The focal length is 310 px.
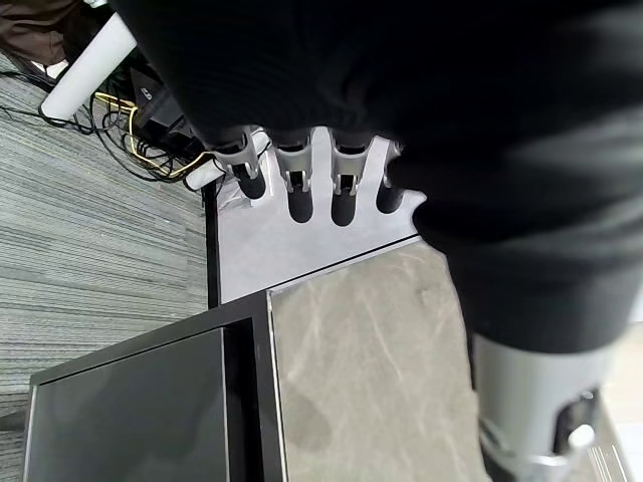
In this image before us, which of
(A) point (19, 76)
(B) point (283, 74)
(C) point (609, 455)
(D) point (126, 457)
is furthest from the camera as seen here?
(A) point (19, 76)

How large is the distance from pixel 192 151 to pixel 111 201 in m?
0.28

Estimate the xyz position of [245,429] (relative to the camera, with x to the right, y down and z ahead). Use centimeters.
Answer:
(-6.4, 13.4, 25.1)

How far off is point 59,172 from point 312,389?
31.94 inches

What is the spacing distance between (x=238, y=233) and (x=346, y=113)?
901 millimetres

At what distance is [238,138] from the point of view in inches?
4.72

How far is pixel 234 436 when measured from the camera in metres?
0.25

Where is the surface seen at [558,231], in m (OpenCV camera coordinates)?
(0.036, -0.005, 0.050)

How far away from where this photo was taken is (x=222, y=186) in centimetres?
99.4

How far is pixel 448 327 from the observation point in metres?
0.19

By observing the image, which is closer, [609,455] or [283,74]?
[283,74]

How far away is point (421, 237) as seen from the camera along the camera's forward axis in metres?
0.07

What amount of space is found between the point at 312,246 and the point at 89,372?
52.1cm

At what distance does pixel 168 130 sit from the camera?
87.8 cm

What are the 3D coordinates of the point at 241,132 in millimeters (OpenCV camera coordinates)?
(-31, -46, 113)

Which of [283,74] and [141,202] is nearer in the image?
[283,74]

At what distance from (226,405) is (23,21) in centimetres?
85.4

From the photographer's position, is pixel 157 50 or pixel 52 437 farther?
pixel 52 437

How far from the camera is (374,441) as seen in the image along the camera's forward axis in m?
0.20

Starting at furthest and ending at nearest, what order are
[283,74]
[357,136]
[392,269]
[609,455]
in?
[392,269], [609,455], [357,136], [283,74]

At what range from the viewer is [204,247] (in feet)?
3.18

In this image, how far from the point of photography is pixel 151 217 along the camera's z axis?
33.66 inches

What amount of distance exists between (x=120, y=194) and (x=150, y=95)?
0.29 m
